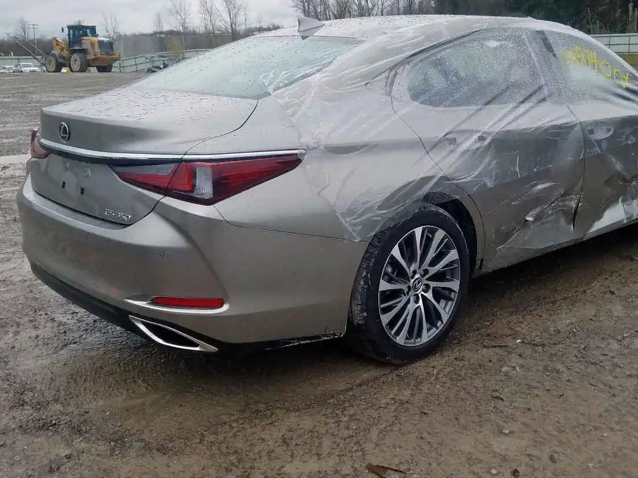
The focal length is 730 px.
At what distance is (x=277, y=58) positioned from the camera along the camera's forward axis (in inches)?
139

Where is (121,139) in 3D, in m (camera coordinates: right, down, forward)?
(-0.74, -0.38, 2.78)

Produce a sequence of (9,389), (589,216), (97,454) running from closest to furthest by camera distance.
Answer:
(97,454)
(9,389)
(589,216)

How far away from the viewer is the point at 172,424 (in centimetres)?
291

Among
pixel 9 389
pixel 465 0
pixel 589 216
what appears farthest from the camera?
pixel 465 0

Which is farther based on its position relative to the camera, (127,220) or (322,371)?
(322,371)

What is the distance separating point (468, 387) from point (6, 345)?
88.3 inches

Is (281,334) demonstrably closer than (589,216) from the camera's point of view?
Yes

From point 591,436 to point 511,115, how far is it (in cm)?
161

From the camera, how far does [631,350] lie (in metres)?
3.36

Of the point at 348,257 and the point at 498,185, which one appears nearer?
the point at 348,257

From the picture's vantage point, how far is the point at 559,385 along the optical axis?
3069mm

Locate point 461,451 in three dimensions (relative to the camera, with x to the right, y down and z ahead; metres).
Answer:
(0.51, 0.75, 2.63)

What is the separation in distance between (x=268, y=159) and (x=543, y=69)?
1.94 meters

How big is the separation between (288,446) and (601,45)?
319 centimetres

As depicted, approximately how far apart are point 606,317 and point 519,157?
977 mm

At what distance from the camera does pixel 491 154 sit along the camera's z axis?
3.43 m

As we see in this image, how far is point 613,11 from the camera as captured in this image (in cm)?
6269

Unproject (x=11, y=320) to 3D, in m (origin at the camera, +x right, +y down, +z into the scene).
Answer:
(-1.63, 0.43, 3.99)

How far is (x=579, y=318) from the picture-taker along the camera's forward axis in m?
3.77

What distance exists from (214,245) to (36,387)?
3.97ft

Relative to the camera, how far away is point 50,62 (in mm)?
47624

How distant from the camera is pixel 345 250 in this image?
2916 mm
